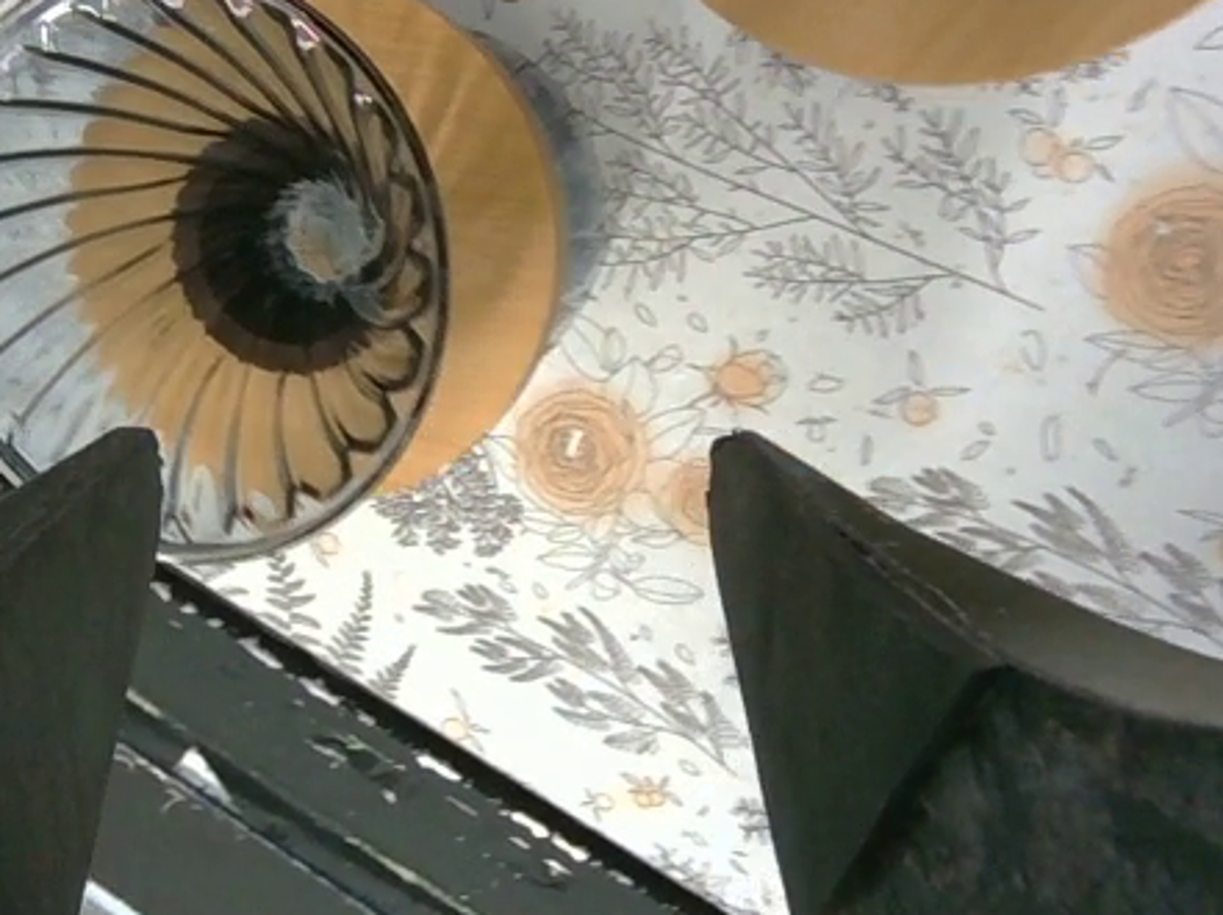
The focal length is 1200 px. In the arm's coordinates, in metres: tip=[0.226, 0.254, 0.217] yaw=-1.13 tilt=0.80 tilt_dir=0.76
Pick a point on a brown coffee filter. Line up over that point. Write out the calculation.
Brown coffee filter: pixel (872, 12)
Going straight down, the gripper lands at: (668, 286)
Gap right in the picture: about 0.051 m
Gap up in the picture: about 0.060 m
Picture right, in the arm's axes = (cos(yaw), sin(yaw)) = (cos(-1.13), sin(-1.13)) = (0.427, -0.904)
Picture up, in the arm's axes = (-sin(yaw), cos(yaw)) = (0.904, 0.427)
Move = gap right * picture right + gap up * picture up = 0.051 * (0.427, -0.904) + 0.060 * (0.904, 0.427) = (0.076, -0.020) m
New position = tip + move = (0.226, 0.254) + (0.076, -0.020) = (0.302, 0.234) m
Distance to move = sqrt(0.076^2 + (-0.020)^2) = 0.079 m
Lined up before moving (within 0.02 m)? 0.079 >= 0.02, so no
